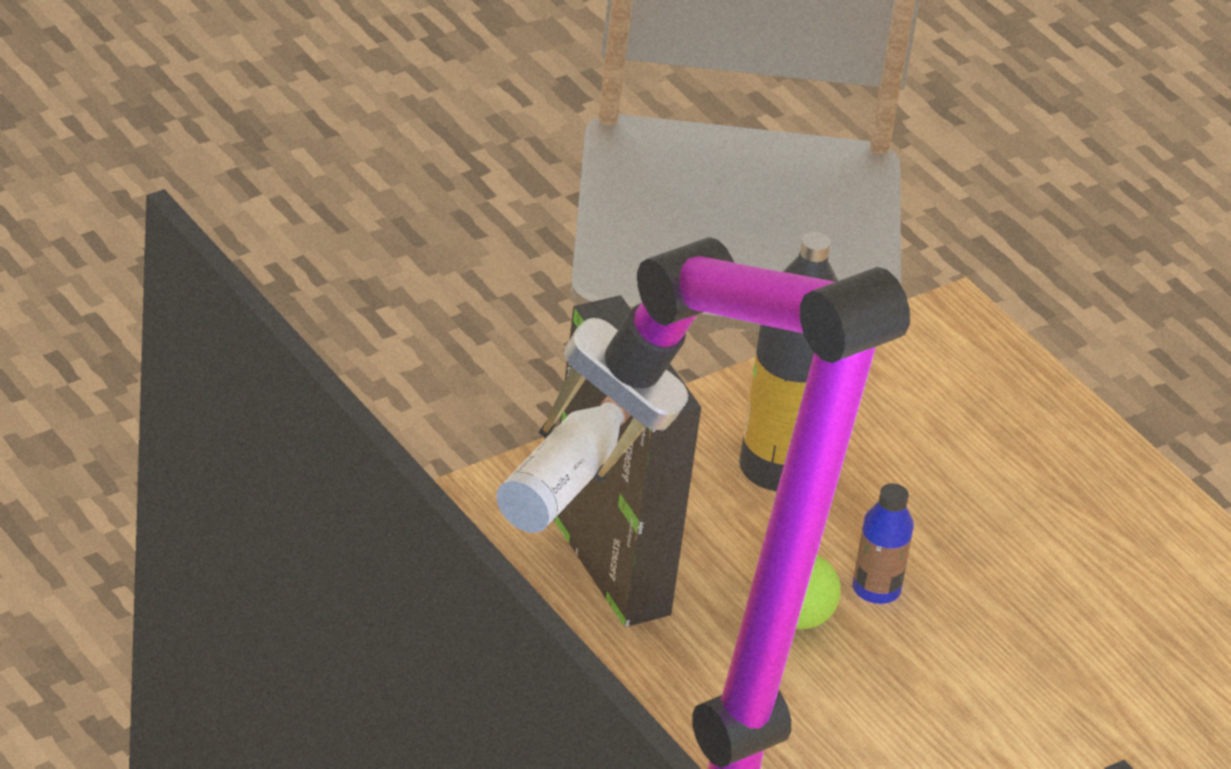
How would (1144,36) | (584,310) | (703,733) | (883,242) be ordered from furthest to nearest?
(1144,36), (883,242), (584,310), (703,733)

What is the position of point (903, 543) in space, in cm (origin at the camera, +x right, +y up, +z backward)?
(29.8, -16.5, -429.6)

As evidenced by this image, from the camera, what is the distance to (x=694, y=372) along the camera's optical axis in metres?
6.091

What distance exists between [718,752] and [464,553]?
440 mm

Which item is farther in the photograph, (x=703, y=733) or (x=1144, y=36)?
(x=1144, y=36)

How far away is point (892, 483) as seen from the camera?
429.0cm

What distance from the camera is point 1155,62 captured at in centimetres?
681.0

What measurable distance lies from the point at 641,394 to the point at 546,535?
1.542 feet

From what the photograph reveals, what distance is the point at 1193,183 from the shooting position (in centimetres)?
656.7

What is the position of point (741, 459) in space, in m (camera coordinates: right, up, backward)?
(0.136, -0.082, -4.484)

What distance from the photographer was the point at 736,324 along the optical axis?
5.481m

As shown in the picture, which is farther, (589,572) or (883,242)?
(883,242)

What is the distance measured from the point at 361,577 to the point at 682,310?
38.4cm

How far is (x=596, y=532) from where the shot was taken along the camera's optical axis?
14.079 ft

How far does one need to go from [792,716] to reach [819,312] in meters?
0.770

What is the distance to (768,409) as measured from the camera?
4400 mm

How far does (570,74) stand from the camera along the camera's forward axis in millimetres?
6628

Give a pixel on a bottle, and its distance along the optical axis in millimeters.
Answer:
[884, 547], 4294 millimeters
